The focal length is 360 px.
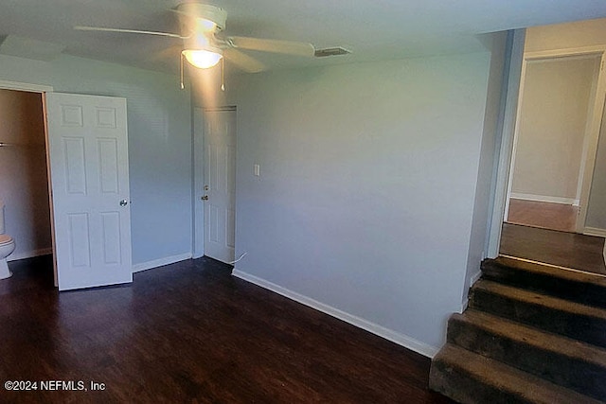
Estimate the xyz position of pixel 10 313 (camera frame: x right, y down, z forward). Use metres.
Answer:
(-2.54, 0.97, 3.17)

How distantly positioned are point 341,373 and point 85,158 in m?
3.10

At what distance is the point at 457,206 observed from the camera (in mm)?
2596

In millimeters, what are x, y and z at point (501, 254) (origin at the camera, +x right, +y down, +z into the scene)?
(1671, 439, 3072)

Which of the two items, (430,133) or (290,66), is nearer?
(430,133)

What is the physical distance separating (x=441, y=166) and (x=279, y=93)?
176 centimetres

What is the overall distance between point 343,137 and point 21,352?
294 centimetres

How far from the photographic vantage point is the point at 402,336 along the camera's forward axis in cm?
297

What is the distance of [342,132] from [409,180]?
73 cm

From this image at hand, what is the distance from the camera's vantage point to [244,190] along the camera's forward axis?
160 inches

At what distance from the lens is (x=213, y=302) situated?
359cm

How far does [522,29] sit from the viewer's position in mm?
2760

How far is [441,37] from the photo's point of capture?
85.3 inches

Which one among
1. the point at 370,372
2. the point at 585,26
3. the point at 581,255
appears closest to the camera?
the point at 370,372

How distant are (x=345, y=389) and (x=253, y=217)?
6.91 feet

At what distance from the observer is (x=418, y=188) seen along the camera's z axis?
2.76 meters

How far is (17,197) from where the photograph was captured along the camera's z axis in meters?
4.41

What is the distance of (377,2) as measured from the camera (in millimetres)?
1689

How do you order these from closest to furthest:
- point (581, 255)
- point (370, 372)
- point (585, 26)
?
point (370, 372)
point (581, 255)
point (585, 26)

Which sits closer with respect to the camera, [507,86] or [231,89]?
[507,86]

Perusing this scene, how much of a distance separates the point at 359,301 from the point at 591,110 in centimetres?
456

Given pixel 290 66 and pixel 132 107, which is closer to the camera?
pixel 290 66

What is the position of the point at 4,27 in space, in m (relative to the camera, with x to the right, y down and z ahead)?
(-2.03, -1.18, 2.48)
